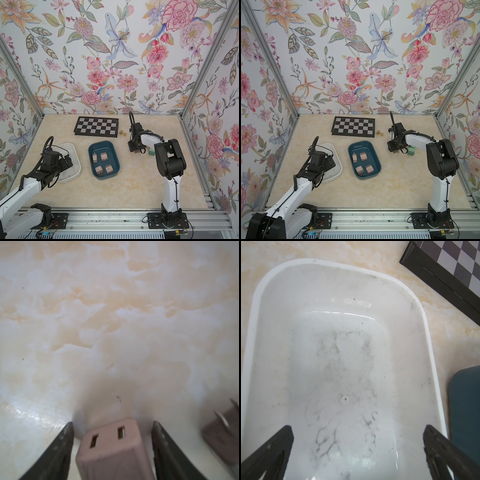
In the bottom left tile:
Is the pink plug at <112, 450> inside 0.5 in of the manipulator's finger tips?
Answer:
No
